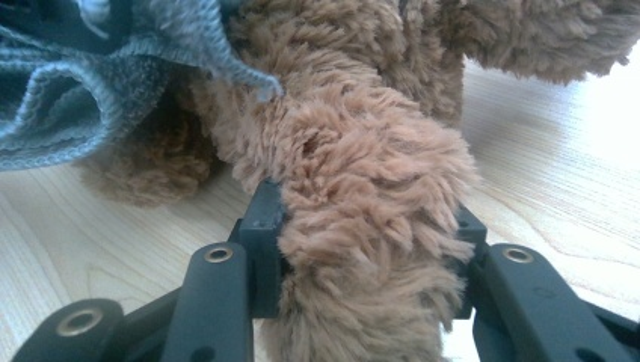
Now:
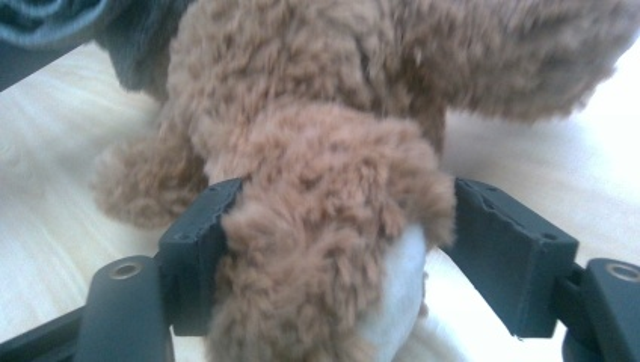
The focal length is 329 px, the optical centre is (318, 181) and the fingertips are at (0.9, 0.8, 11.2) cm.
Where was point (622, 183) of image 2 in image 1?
out of view
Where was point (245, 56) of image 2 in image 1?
out of view
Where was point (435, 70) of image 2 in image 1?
[480, 14]
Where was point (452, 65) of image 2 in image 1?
[501, 8]
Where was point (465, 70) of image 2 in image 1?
[517, 12]
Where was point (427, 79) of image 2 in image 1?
[467, 26]
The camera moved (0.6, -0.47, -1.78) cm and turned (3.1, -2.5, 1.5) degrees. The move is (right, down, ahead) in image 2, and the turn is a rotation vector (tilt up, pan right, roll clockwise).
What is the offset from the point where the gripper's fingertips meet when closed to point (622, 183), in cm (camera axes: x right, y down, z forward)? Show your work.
Same point in image 1: out of view, so can't triangulate
Depth: about 15.8 cm
Right of the camera: about 14.8 cm
Down from the camera: about 0.1 cm
Offset = (right, down, depth) - fingertips = (14.8, 0.1, 15.8) - (0.9, 0.8, 11.2) = (13.9, -0.7, 4.6) cm
Would the fingertips close on that exact spot? no
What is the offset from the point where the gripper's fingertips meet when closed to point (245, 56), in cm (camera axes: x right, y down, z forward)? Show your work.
Same point in image 1: out of view, so can't triangulate
Depth: about 10.2 cm
Right of the camera = (x - centre x) * depth / focal length = (245 - 318) * 10.2 / 329 = -2.3 cm
Down from the camera = (y - centre y) * depth / focal length = (56 - 181) * 10.2 / 329 = -3.9 cm
Offset = (right, down, depth) - fingertips = (-2.3, -3.9, 10.2) - (0.9, 0.8, 11.2) = (-3.2, -4.7, -1.0) cm
Would the fingertips close on that exact spot? no
